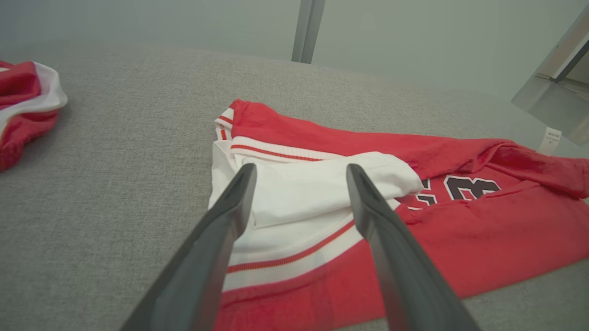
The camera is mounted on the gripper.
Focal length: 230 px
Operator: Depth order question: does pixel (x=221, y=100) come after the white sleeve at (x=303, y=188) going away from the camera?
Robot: Yep
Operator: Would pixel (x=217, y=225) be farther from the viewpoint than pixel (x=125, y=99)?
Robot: Nope
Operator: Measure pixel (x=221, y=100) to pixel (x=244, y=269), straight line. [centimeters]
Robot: Approximately 19.2 cm
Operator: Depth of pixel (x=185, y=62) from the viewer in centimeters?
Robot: Approximately 32.0 cm
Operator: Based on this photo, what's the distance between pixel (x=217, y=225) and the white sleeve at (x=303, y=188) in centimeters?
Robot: Approximately 9.2 cm
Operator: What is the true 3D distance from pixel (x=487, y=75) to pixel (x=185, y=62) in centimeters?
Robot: Approximately 110.6 cm
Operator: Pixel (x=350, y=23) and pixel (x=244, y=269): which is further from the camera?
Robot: Pixel (x=350, y=23)
